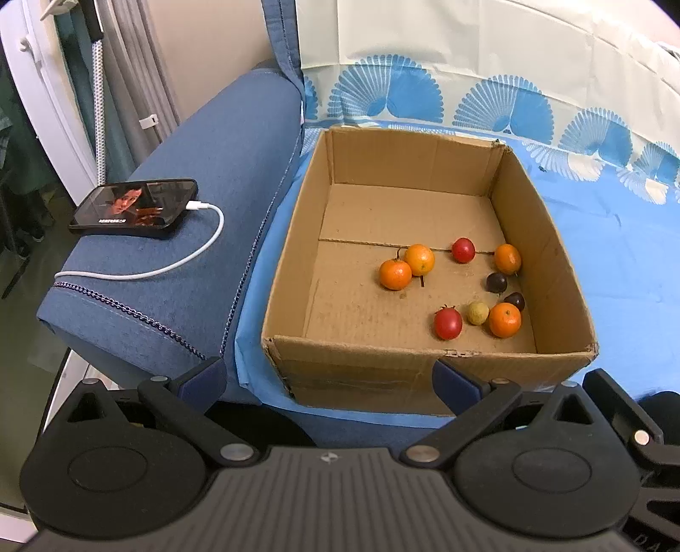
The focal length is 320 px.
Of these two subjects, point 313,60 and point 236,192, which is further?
point 313,60

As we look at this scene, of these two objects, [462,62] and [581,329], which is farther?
[462,62]

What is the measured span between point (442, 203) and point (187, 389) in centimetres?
45.2

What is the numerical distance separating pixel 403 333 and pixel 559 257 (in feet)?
0.621

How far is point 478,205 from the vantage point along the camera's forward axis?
45.1cm

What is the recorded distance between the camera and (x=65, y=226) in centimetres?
72.8

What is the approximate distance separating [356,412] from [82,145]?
3.454 ft

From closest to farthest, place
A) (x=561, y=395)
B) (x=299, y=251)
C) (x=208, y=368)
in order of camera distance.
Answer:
(x=561, y=395)
(x=208, y=368)
(x=299, y=251)

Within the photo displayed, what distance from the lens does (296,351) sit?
0.226 meters

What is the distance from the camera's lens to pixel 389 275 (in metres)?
0.350

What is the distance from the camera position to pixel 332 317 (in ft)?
1.134

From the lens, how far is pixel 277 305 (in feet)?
0.835

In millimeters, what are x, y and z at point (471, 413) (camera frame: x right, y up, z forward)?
(38, -35, 75)

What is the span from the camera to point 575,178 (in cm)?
52.8

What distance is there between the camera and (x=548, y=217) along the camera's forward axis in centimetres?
29.2

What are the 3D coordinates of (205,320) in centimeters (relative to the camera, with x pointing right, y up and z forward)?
(-12.2, -3.5, 28.7)

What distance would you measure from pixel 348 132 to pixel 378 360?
1.118 feet

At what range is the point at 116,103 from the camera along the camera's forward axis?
0.560 m

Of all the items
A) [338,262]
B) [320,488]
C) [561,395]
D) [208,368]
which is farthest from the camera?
[338,262]

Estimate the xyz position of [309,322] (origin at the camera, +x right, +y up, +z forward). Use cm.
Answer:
(-2.5, -4.2, 34.3)

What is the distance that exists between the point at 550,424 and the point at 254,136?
478mm

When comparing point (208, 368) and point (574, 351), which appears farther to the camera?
point (574, 351)

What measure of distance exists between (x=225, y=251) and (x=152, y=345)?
13.5 cm
